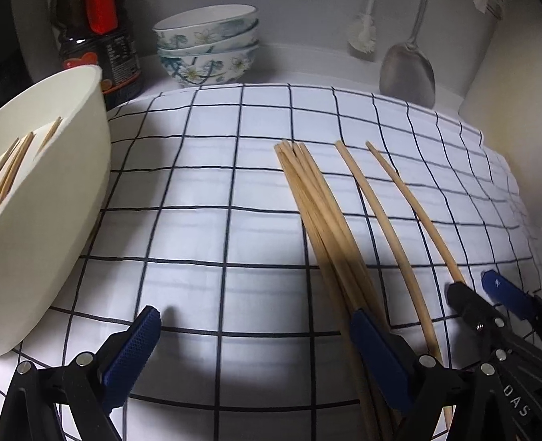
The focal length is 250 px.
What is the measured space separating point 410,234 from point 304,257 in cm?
8.6

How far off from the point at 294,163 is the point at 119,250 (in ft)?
0.451

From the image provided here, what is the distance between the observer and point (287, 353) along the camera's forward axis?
109 mm

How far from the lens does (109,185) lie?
0.162m

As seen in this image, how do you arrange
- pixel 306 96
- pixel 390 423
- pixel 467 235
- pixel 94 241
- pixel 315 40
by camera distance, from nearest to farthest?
pixel 390 423, pixel 94 241, pixel 467 235, pixel 306 96, pixel 315 40

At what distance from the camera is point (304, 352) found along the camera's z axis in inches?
4.34

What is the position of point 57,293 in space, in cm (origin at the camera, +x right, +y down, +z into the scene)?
(-12.8, 4.1, 10.1)

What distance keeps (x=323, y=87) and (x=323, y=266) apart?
19.4cm

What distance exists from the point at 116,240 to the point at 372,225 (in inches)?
6.71

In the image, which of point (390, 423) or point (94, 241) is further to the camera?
point (94, 241)

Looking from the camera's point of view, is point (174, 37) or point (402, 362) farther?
point (174, 37)

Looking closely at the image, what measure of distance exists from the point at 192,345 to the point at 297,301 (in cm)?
6.0

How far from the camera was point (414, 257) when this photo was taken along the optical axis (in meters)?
0.148

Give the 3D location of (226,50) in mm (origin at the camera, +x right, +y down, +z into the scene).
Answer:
(-41, -170, 199)

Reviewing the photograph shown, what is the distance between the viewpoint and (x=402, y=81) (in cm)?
24.0

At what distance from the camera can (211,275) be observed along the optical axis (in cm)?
12.9

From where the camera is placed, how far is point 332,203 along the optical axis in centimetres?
16.4

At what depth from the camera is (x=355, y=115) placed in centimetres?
22.4

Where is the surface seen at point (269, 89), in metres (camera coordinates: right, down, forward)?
(0.001, -0.132, 0.223)

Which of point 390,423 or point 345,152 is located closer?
point 390,423

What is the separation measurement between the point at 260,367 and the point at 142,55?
398 millimetres

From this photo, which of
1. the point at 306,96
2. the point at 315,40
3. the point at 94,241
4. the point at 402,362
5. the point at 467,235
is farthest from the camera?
the point at 315,40

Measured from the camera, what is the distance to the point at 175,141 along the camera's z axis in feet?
0.628
